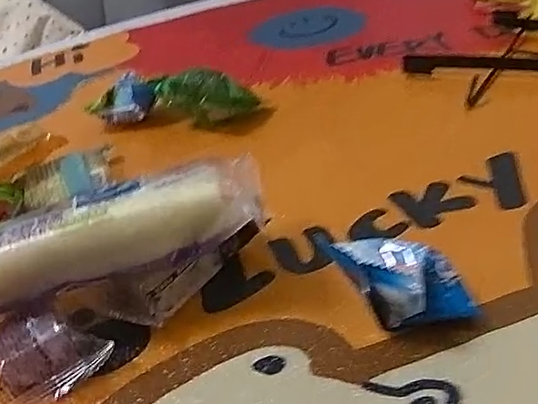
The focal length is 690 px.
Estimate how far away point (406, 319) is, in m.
0.245
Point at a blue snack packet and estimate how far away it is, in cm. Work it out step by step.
Position in the image: (411, 286)
Endpoints: (394, 239), (407, 326)
Size in pixels = √((407 − 394)² + (326 − 239)²) = 88 px
True size ≈ 3.1 cm
Distance = focal length × true size / size in pixels = 690 × 3.1 / 88 = 24.3 cm
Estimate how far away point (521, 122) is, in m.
0.346
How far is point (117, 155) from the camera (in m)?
0.411
